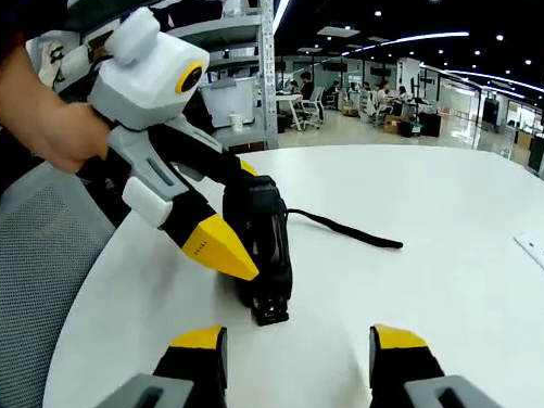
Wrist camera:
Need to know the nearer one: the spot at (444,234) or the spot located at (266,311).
spot located at (266,311)
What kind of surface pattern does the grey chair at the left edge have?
It has a fine mesh pattern, like a woven net.
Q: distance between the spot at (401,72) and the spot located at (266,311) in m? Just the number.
6.882
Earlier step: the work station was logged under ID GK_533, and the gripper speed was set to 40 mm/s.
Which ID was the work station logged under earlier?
The work station was logged under ID GK_533.
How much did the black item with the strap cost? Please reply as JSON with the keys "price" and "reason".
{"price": null, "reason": "The photo doesn't show what it cost, so I can't tell."}
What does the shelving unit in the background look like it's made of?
Grey metal
